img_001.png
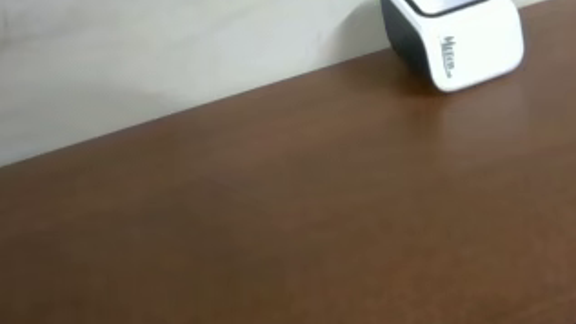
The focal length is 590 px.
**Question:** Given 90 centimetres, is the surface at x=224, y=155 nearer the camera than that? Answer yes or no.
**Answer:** yes

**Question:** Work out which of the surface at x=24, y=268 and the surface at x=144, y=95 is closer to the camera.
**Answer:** surface at x=24, y=268

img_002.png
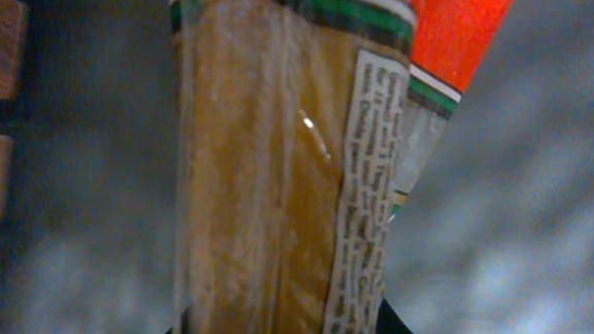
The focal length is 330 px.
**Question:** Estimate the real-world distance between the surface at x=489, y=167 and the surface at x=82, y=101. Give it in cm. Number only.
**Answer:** 14.0

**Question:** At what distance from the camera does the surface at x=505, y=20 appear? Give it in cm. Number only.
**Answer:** 10.3

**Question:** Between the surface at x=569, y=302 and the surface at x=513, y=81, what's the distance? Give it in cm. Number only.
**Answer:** 8.1

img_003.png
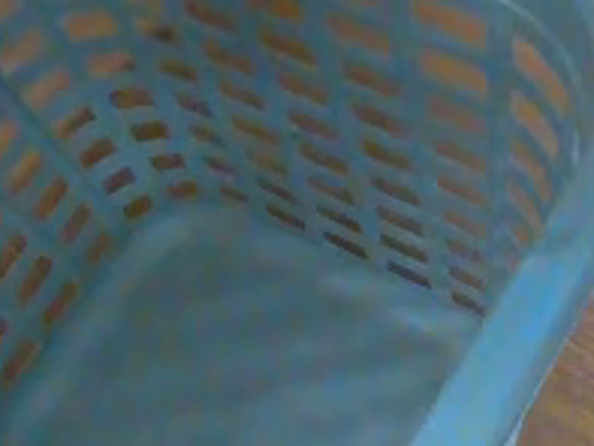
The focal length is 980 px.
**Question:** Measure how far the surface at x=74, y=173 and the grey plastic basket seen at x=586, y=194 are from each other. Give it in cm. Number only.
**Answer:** 32.9

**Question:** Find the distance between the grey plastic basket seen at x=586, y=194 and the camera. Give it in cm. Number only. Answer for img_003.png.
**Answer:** 21.0

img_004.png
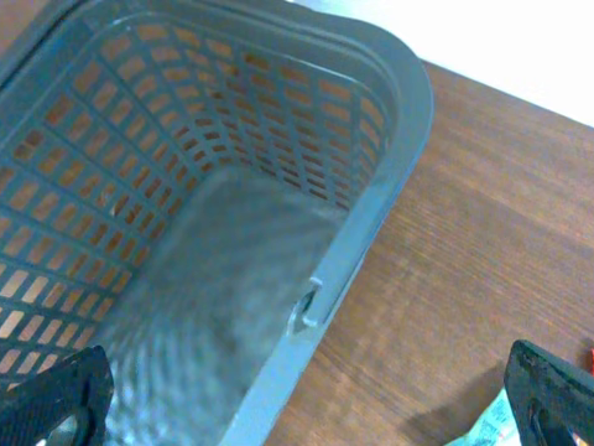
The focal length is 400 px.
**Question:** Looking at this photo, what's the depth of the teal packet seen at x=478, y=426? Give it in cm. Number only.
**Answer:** 38.9

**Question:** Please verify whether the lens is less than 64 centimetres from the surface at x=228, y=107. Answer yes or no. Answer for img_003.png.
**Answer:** yes

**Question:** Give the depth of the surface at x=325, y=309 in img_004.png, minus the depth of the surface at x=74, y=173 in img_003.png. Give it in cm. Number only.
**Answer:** -30.1

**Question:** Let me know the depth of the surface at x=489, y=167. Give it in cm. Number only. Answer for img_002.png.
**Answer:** 11.4

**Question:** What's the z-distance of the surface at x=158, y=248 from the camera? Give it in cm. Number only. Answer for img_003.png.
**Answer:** 54.0

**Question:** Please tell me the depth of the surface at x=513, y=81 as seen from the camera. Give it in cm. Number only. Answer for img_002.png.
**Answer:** 10.8

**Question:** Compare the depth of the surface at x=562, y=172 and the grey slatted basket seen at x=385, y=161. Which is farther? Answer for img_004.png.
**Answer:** surface at x=562, y=172

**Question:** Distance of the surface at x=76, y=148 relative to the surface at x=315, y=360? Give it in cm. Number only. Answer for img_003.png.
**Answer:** 15.2

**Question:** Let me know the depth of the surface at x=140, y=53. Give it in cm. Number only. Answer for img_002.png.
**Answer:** 10.7

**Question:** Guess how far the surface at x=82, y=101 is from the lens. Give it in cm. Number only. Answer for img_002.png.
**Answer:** 11.0

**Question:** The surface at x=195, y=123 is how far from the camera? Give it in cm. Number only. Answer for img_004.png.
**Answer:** 46.3

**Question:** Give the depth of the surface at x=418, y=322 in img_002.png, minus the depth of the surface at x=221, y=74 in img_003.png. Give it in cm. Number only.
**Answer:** -29.2

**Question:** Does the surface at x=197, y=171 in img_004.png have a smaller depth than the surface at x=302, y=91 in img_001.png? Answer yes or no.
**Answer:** yes

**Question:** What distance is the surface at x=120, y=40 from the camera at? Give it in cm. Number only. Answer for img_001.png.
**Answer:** 59.8

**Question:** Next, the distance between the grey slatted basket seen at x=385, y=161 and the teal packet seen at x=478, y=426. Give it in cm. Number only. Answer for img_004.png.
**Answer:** 32.3

